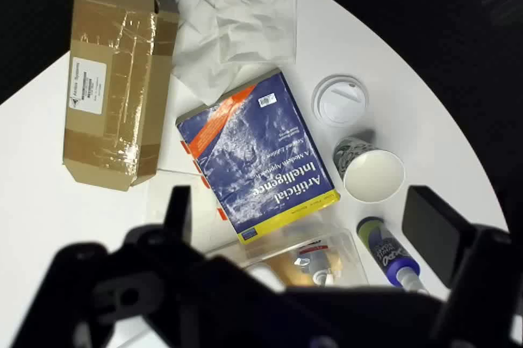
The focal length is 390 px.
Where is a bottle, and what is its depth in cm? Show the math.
Position in the image: (399, 266)
Opposite edges: (379, 266), (404, 249)
Span in pixels = √((404 - 379)² + (266 - 249)²) = 30 px
Physical span ≈ 4.6 cm
Distance = focal length × physical span / span in pixels = 390 × 4.6 / 30 = 59.8 cm
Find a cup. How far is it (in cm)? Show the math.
Position in the image: (371, 168)
Opposite edges: (333, 158), (400, 187)
Span in pixels = √((400 - 333)² + (187 - 158)²) = 73 px
Physical span ≈ 10.8 cm
Distance = focal length × physical span / span in pixels = 390 × 10.8 / 73 = 57.7 cm
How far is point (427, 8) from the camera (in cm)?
134.8
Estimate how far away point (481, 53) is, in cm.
140.3
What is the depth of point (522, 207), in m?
1.596
